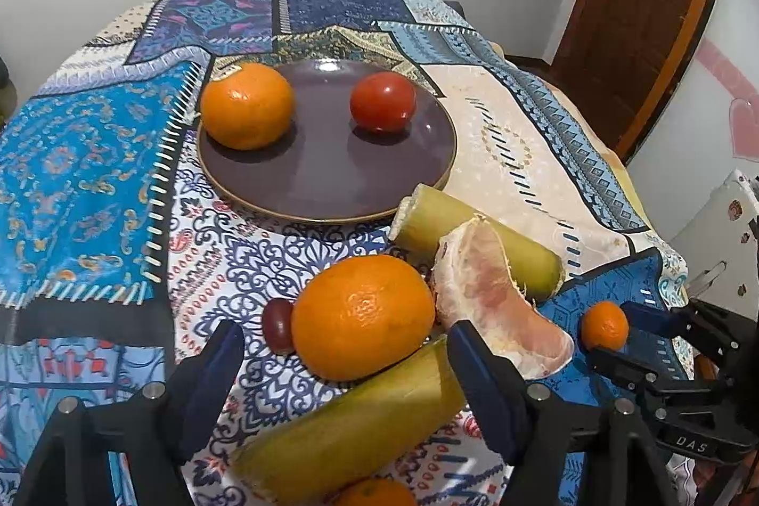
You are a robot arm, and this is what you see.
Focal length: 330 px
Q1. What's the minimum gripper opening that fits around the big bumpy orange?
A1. Roughly 6.2 cm.

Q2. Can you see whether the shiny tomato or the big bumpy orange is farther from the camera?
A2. That would be the shiny tomato.

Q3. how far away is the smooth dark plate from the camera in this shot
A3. Roughly 21.6 cm from the viewpoint.

